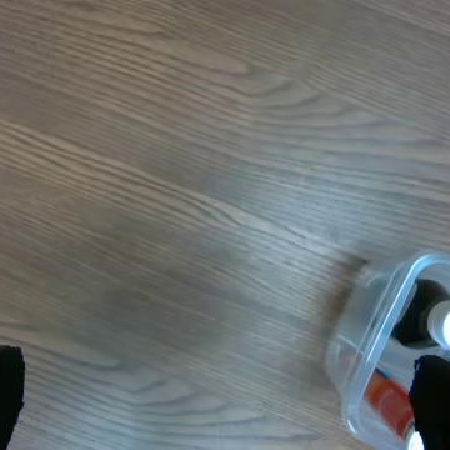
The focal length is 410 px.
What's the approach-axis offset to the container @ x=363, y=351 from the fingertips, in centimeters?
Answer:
Approximately 13.4 centimeters.
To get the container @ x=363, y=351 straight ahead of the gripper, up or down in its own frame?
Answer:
Shift down.
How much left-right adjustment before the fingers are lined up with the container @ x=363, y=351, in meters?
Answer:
0.098 meters to the right, roughly.
